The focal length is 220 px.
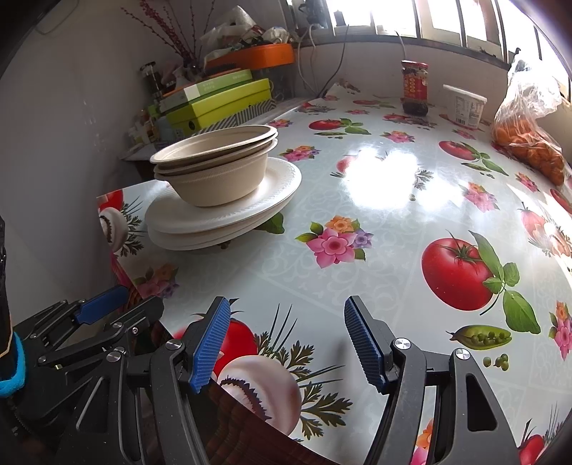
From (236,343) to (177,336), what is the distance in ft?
0.15

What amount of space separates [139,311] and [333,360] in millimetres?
133

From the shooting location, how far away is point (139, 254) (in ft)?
0.68

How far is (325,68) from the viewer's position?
55.2cm

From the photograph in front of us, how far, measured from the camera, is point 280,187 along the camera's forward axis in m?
0.20

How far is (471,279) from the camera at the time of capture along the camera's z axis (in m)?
0.12

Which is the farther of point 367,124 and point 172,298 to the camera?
point 367,124

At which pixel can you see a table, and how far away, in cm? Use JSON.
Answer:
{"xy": [393, 222], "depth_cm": 17.5}

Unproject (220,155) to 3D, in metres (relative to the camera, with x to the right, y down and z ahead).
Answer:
(-0.050, -0.068, 0.155)

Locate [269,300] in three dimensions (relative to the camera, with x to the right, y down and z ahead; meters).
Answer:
(-0.011, 0.040, 0.149)

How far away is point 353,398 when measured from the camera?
93 millimetres

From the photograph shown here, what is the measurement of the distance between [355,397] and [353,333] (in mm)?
39

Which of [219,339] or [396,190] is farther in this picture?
[396,190]

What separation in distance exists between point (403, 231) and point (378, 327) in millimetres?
111

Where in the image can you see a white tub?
(464, 105)

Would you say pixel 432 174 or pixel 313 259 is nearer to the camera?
pixel 313 259

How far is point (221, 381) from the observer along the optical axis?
0.11 meters

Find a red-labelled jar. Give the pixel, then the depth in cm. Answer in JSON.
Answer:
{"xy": [414, 87], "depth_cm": 33.7}

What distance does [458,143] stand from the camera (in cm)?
26.6

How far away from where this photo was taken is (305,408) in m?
0.09
